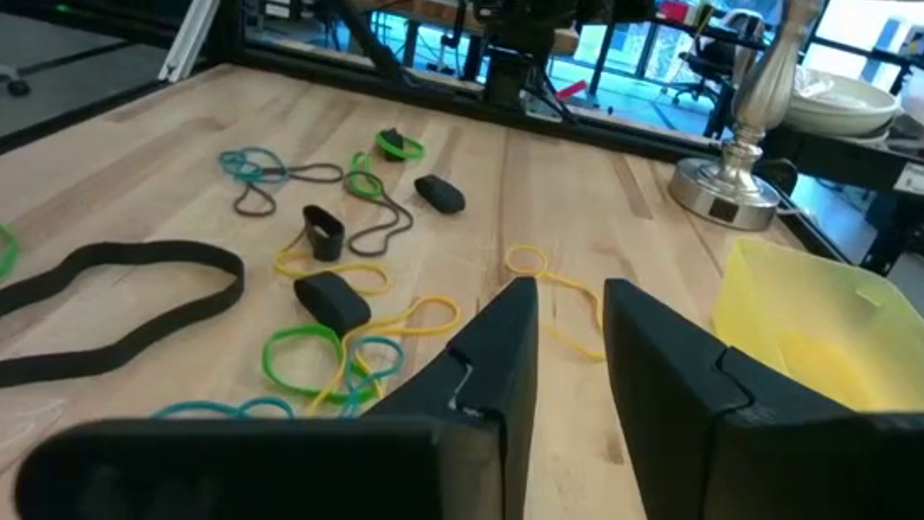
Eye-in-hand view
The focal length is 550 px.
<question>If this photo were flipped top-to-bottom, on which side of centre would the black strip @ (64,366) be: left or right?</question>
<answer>left</answer>
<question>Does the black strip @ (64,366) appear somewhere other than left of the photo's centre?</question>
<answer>no</answer>
